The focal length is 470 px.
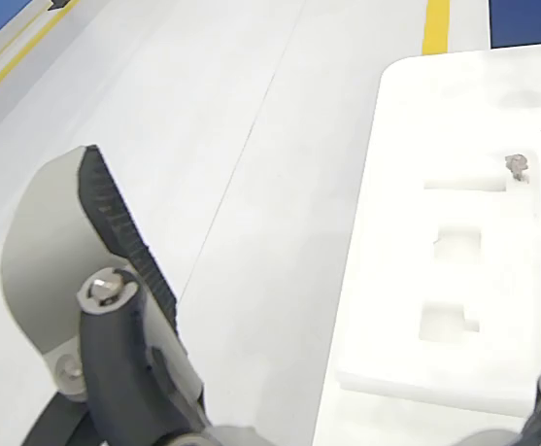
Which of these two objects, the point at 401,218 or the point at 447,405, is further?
the point at 401,218

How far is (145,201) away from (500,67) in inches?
52.08

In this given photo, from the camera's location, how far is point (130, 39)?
2523mm

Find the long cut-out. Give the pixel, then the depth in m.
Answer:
(465, 181), 0.515 m

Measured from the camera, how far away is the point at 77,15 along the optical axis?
117.55 inches

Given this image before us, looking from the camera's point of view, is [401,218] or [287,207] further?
[287,207]

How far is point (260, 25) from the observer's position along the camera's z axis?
2.155 meters

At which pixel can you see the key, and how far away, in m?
(518, 166), 0.490 m

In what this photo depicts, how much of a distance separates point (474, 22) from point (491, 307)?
1619 mm

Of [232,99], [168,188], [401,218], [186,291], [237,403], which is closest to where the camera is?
[401,218]

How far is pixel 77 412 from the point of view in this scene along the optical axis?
0.310 ft

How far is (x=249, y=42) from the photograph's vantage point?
6.908 ft

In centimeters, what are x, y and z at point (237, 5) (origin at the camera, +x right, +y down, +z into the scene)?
(-18.3, -112.2, 236.3)

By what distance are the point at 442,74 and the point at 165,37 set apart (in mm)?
2034

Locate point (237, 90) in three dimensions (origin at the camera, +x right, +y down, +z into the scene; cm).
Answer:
(-13.7, -53.6, 190.8)

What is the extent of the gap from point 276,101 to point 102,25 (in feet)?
5.023

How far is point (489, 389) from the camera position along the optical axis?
1.237 ft

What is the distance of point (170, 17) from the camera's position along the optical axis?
2.526m

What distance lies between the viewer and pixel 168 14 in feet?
8.430
